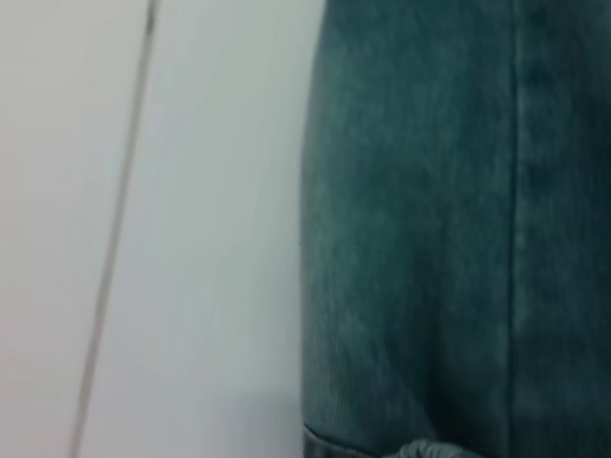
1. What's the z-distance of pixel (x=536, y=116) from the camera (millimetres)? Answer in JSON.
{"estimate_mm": 251}
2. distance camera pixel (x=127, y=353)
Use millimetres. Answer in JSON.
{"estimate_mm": 328}
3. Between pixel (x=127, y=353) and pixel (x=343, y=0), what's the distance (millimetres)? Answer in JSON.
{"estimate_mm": 151}
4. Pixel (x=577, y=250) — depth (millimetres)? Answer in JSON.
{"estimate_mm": 236}
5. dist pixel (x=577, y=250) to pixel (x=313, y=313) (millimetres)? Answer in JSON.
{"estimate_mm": 76}
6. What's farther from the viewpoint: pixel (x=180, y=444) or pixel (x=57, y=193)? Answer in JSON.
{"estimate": "pixel (x=57, y=193)"}
